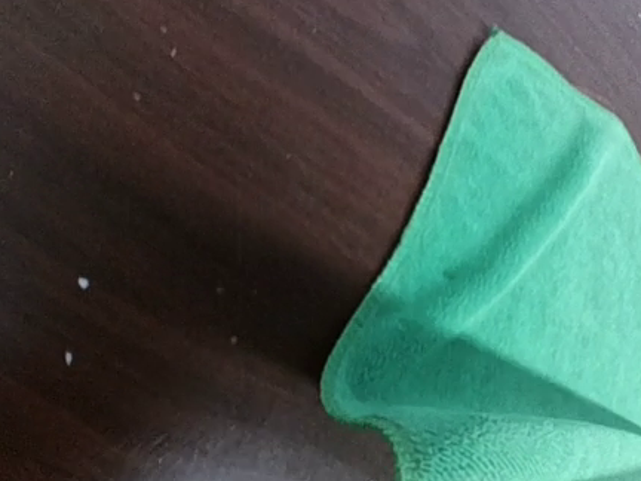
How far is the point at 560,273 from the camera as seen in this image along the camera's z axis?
22.6 centimetres

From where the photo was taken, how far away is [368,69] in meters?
0.190

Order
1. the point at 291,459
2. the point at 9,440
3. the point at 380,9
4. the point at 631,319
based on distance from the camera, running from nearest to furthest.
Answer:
the point at 9,440
the point at 291,459
the point at 380,9
the point at 631,319

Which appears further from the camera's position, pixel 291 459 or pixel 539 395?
pixel 539 395

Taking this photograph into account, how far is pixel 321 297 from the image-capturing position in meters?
0.172

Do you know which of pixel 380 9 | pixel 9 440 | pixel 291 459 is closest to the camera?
pixel 9 440

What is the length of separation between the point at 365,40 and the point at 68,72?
0.374ft

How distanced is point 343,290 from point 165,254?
0.207 feet

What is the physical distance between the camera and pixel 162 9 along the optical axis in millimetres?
156

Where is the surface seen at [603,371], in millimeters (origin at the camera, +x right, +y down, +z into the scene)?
(154, 73, 237)

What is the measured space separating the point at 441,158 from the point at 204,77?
100 mm

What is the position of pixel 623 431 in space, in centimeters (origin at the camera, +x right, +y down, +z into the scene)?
(17.5, 11.2, 23.8)

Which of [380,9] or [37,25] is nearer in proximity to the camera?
[37,25]

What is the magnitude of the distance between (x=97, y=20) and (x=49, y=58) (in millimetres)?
21

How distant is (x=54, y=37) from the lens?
139mm

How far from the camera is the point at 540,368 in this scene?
21.3 centimetres

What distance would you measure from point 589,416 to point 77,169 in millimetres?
261

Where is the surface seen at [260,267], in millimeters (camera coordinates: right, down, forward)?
(-20, 9, 163)

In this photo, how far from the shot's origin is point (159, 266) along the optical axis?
0.149m

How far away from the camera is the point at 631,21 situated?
1.000 ft

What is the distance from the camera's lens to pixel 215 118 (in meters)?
0.162

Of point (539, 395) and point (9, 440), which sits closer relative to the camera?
point (9, 440)

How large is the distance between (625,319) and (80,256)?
0.277 metres
